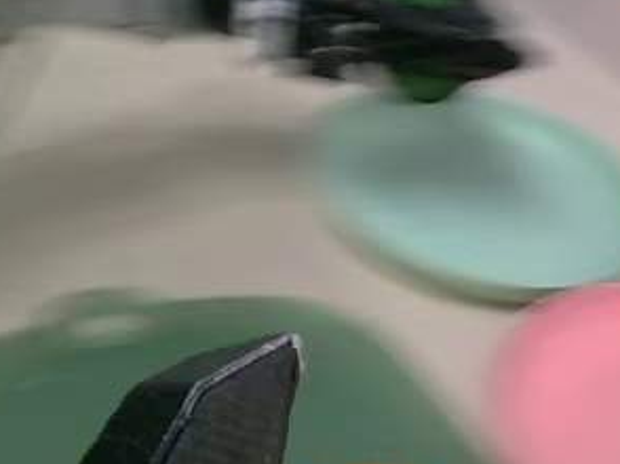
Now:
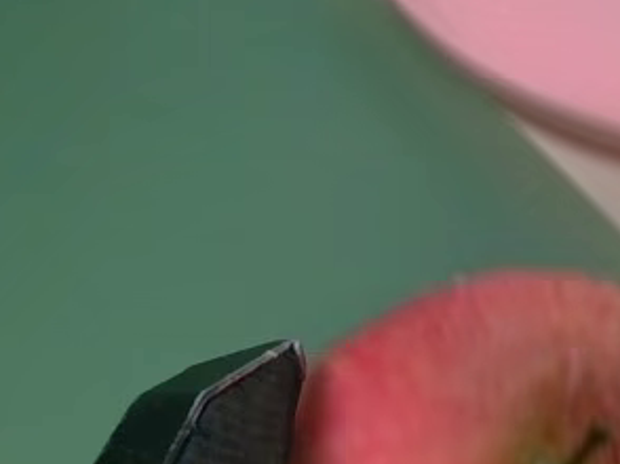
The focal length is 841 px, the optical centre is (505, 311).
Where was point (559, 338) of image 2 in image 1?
out of view
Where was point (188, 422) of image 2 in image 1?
on the gripper
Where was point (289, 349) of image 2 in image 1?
on the gripper
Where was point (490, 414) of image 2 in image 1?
out of view
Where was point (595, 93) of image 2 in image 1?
out of view
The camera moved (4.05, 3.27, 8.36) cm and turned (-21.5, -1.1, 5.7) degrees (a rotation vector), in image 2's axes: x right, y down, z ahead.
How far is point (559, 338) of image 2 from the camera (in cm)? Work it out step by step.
Match in image 1: out of view, so can't triangulate
Depth ~ 10.6 cm
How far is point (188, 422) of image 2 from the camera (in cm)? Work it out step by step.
Match in image 1: it moves with the camera, so can't triangulate
Depth ~ 7.2 cm
